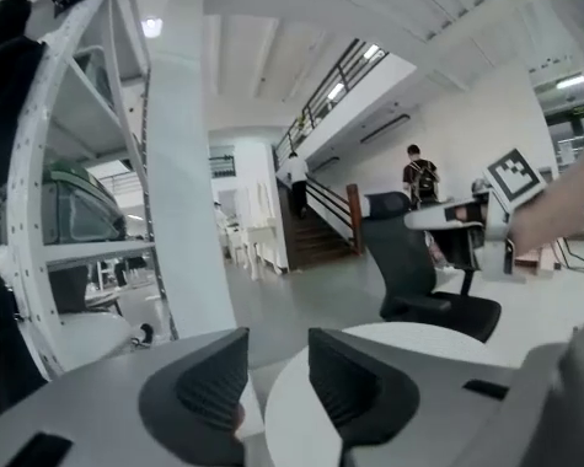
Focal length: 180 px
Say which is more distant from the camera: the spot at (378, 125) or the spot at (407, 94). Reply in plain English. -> The spot at (378, 125) sits farther back.
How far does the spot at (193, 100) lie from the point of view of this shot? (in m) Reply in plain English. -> That's 0.6 m.
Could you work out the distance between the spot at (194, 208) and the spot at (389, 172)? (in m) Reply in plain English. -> Estimated: 4.0 m.
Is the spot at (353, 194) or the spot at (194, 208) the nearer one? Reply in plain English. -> That's the spot at (194, 208).
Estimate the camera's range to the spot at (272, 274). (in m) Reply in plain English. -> Maybe 2.9 m.
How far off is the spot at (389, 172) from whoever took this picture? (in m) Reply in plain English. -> About 3.6 m.
